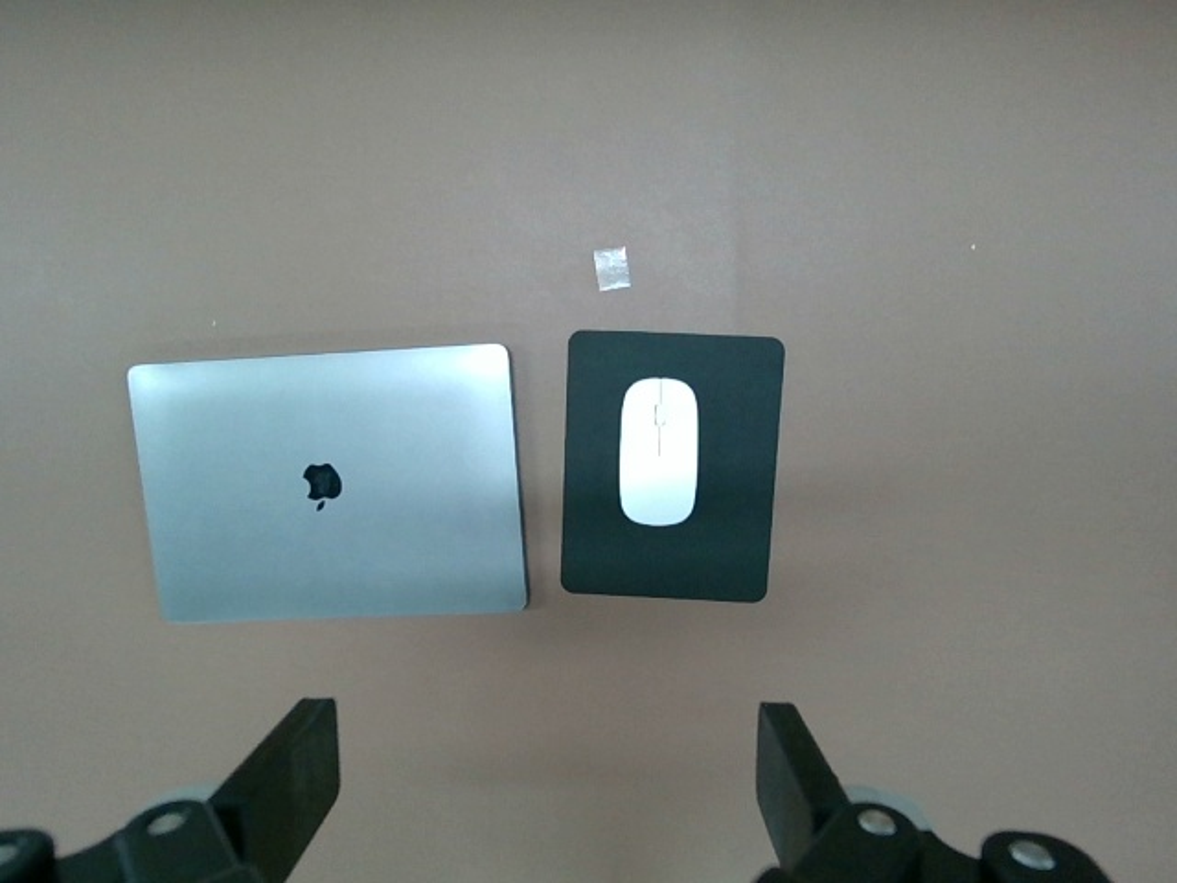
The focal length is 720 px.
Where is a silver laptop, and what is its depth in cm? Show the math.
Position in the image: (341, 482)
Edge pixels: (145, 498), (517, 476)
Size in the image = √((517 - 145)² + (498 - 476)²) = 373 px
Physical size ≈ 30.8 cm
Depth = focal length × physical size / size in the image = 720 × 30.8 / 373 = 59.5 cm
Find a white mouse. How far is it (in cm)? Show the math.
Position in the image: (659, 409)
Edge pixels: (659, 378), (659, 525)
Size in the image = 525 - 378 = 147 px
Physical size ≈ 11.5 cm
Depth = focal length × physical size / size in the image = 720 × 11.5 / 147 = 56.3 cm
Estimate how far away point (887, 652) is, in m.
0.568
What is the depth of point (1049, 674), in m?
0.564
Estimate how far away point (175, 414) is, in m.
0.564
